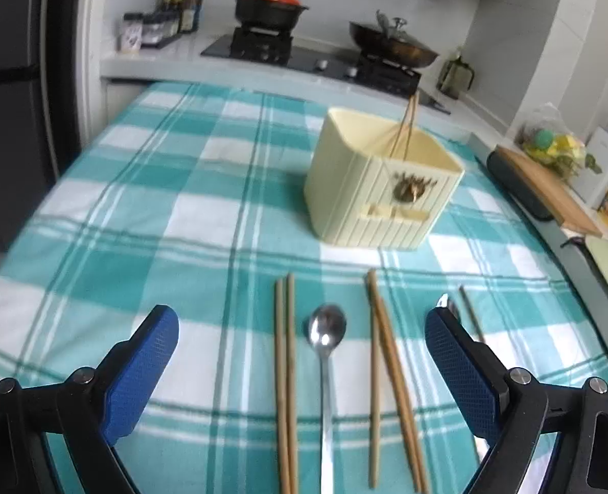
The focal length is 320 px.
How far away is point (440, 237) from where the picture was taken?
1.464ft

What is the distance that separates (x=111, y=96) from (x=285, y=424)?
2.688ft

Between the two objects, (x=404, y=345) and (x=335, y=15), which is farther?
(x=335, y=15)

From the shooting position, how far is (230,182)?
41.1 centimetres

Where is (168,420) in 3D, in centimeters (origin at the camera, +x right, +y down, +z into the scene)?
(-9.8, 13.0, 19.3)

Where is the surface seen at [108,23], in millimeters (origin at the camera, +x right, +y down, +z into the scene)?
(-484, -536, 517)

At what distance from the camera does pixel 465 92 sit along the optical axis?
1.082 metres

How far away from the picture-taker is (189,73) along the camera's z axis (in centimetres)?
62.0

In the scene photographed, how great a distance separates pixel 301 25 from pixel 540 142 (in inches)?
38.51

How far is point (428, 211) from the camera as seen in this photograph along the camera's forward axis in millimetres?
357

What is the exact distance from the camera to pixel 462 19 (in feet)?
3.203

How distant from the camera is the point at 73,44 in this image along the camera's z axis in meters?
0.454

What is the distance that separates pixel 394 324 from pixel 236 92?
1.960 ft

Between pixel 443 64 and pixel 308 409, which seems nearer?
pixel 308 409

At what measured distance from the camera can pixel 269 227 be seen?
1.209 ft

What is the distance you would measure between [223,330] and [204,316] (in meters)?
0.021
